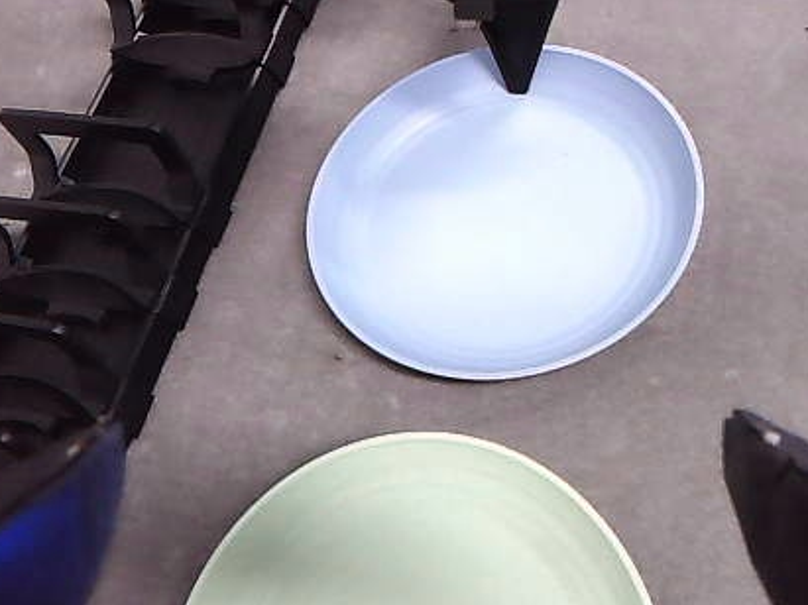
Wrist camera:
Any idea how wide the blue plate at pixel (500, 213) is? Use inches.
The blue plate at pixel (500, 213): about 7.9 inches.
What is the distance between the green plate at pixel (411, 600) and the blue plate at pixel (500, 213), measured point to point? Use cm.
Around 19.5 centimeters.
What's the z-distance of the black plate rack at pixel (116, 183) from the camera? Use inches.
I'd estimate 20.2 inches.
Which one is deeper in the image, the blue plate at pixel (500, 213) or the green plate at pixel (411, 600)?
The blue plate, by depth.
